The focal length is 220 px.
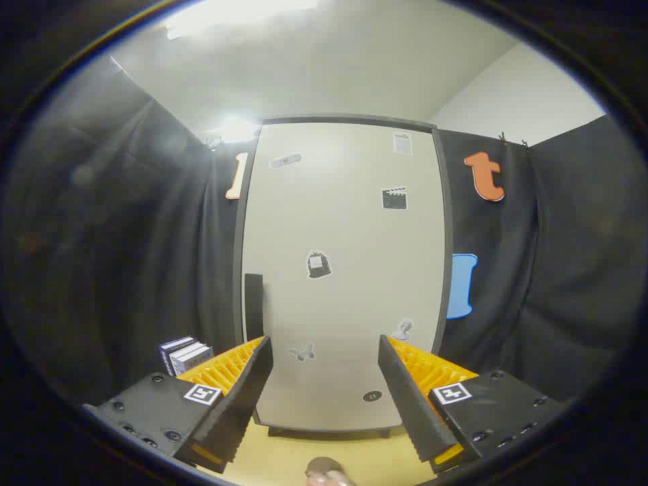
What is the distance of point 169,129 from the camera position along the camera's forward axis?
0.676 metres

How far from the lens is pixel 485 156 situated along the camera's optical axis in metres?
0.733

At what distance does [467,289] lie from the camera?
2.396 feet

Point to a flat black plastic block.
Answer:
(154, 412)

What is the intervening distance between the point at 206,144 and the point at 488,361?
1.918 metres

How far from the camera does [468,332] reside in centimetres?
70.8

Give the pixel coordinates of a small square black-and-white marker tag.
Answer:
(203, 394)

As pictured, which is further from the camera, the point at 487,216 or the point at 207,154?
the point at 207,154

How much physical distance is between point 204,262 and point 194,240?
131mm

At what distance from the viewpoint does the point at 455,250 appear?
758 mm

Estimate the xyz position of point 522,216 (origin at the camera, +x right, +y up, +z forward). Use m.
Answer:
(0.844, 0.146, 0.657)

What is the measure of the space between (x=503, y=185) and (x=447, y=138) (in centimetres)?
36.1

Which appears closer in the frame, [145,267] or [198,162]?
[145,267]

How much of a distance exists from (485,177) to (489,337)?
2.660 ft

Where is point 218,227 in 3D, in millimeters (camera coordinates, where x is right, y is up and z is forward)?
(-518, 89, 998)

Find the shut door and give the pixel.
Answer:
(340,270)

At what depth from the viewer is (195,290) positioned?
2.995ft

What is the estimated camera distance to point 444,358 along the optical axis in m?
0.729

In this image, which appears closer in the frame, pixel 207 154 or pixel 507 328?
pixel 507 328

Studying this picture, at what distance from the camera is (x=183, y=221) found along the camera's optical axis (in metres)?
0.886
